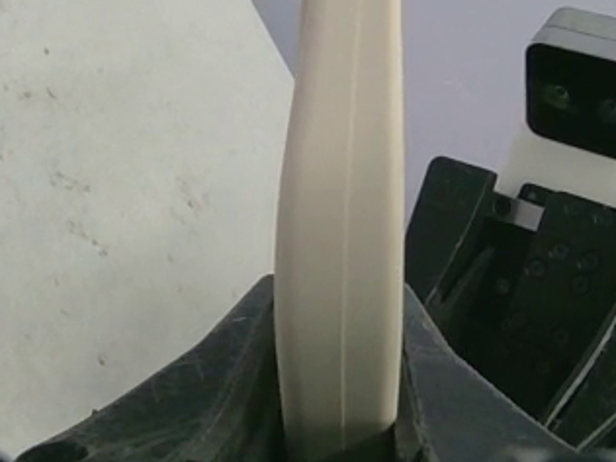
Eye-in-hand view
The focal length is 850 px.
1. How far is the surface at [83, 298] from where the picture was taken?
around 17.6 inches
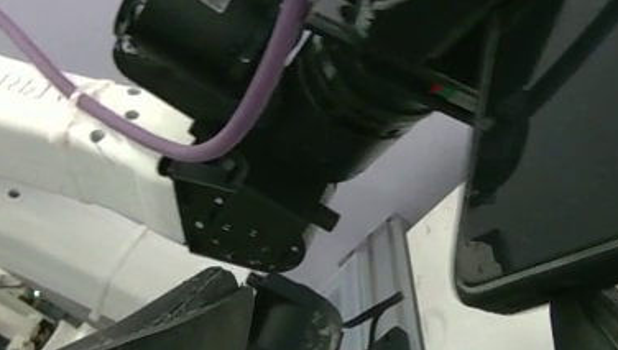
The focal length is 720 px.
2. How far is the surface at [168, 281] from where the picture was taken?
around 18.1 inches
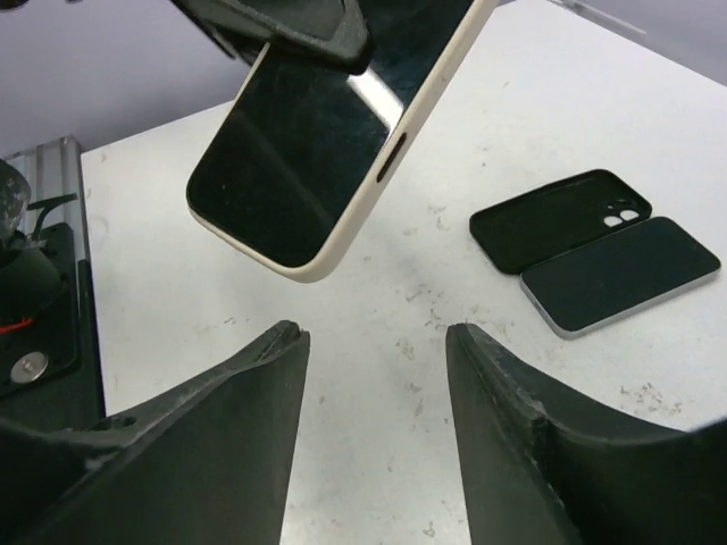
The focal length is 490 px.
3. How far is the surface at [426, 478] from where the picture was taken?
around 12.3 inches
